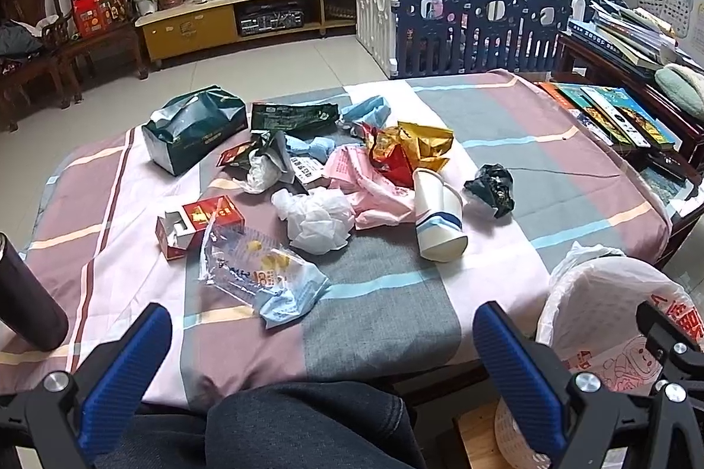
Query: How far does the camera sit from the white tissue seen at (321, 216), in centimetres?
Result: About 38.3 centimetres
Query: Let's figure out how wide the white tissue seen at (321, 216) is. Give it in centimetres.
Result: About 7.3 centimetres
